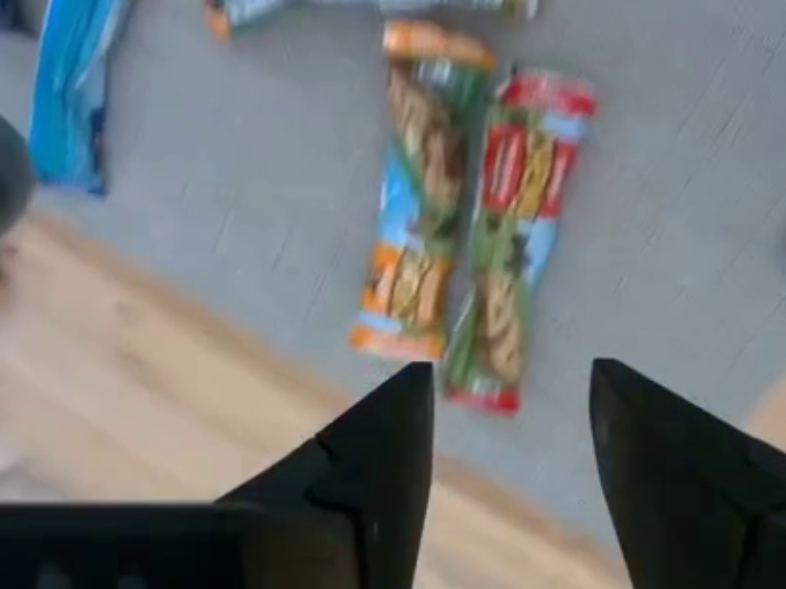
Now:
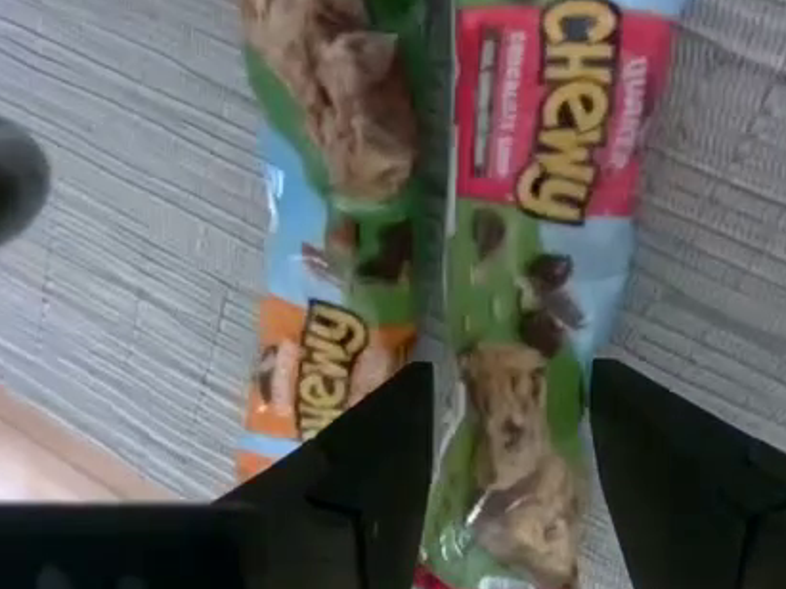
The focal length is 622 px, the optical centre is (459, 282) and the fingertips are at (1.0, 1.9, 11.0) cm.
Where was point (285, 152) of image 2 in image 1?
[404, 178]
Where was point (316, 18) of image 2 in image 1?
[430, 123]
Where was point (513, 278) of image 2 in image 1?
[504, 243]
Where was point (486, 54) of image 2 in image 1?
[500, 147]
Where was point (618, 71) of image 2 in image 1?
[554, 163]
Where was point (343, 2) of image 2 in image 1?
[441, 118]
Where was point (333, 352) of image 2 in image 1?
[413, 272]
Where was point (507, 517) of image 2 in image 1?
[490, 350]
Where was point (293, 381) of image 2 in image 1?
[390, 286]
